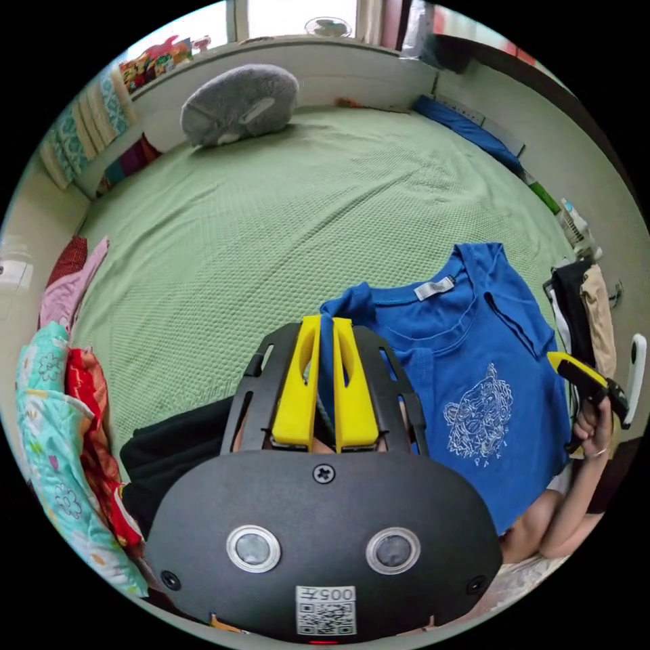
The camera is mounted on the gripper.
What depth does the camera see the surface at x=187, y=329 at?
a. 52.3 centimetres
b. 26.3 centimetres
b. 26.3 centimetres
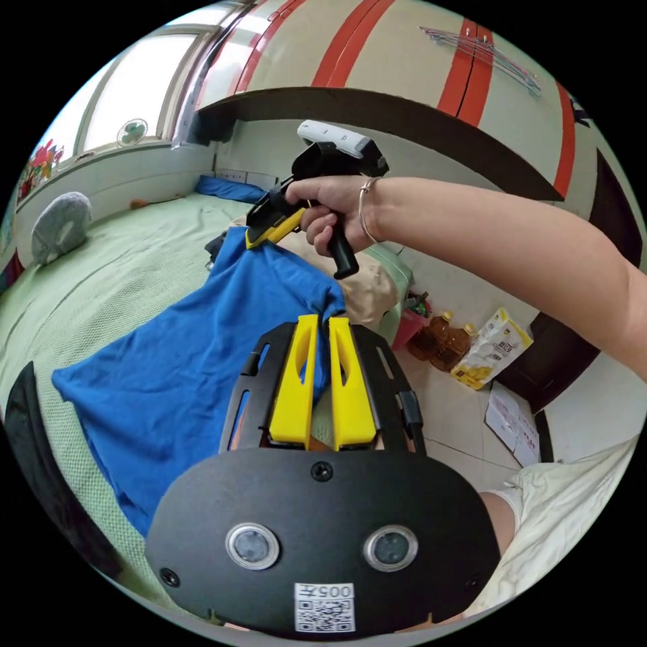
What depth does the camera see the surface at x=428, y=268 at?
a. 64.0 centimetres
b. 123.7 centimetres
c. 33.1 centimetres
b. 123.7 centimetres
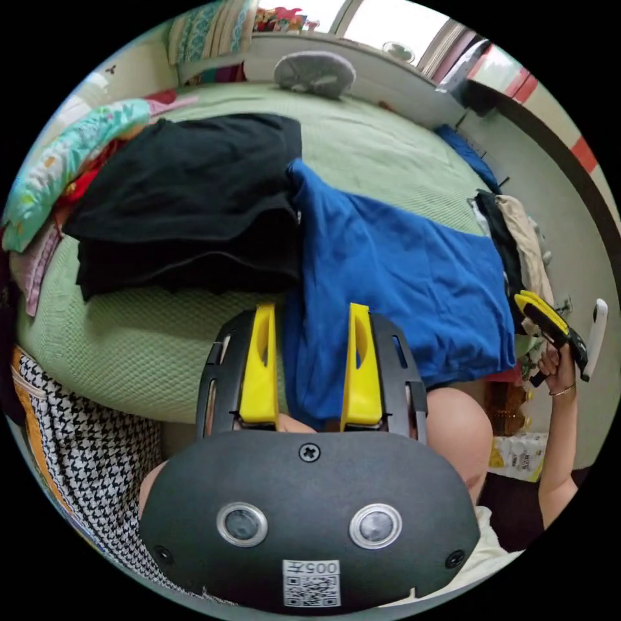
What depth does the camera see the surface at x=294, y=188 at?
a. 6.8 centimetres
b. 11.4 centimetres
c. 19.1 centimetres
c. 19.1 centimetres
